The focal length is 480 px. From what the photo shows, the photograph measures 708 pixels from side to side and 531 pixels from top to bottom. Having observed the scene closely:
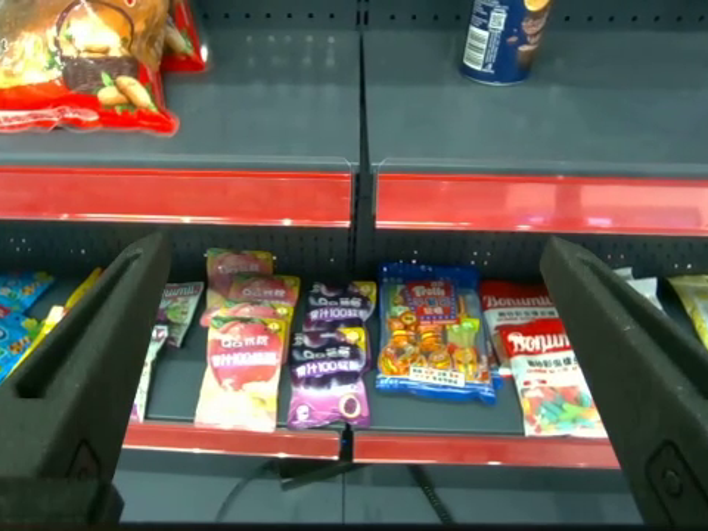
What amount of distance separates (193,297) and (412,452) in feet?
1.332

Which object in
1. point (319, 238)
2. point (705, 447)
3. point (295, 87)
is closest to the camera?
point (705, 447)

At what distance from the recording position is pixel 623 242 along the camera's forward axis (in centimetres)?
80.6

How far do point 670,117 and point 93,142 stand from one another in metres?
0.468

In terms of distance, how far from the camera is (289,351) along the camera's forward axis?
27.51 inches

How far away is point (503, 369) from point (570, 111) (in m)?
0.385

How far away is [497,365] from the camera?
69.5 centimetres

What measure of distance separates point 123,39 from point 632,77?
0.456m

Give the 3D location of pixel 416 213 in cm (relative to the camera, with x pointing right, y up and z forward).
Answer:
(4.6, 3.8, 35.8)

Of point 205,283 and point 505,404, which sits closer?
point 505,404

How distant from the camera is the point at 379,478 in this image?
3.119ft

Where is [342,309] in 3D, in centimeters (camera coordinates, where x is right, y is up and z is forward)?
(-1.5, -6.7, 74.5)

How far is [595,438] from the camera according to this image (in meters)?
0.646

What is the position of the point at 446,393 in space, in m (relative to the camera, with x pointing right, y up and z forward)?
(0.123, -0.170, 0.654)

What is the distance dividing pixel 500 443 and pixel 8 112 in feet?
2.101

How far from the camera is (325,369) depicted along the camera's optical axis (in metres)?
0.673

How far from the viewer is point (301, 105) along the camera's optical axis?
42.5 cm

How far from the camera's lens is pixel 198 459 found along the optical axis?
944 millimetres

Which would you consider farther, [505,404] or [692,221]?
[505,404]

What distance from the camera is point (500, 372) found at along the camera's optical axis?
2.266ft

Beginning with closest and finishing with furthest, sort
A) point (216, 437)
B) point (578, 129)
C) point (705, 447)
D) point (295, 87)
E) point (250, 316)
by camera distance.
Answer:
point (705, 447) → point (578, 129) → point (295, 87) → point (216, 437) → point (250, 316)

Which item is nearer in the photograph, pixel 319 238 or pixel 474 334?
pixel 474 334

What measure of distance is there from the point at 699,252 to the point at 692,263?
0.066 ft
